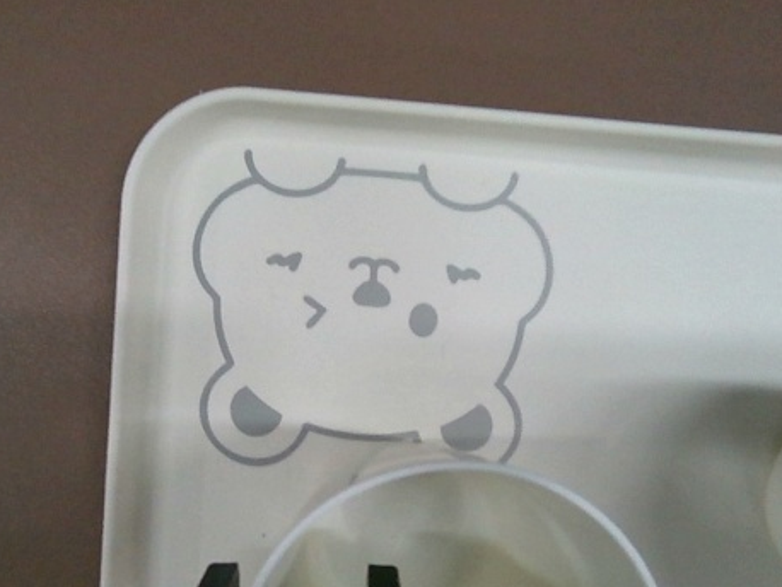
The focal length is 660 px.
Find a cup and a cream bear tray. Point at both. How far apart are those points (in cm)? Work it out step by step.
Cup: at (516, 569), depth ≈ 16.9 cm
Cream bear tray: at (606, 308), depth ≈ 19.3 cm
Offset in the image plane ≈ 7.7 cm
Depth offset = 19.3 - 16.9 = 2.4 cm
Straight-line distance = sqrt(offset in the image plane^2 + depth offset^2) = sqrt(7.7^2 + 2.4^2) = 8.1 cm
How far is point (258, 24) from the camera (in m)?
0.19
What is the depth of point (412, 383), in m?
0.19
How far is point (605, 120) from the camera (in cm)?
18.1
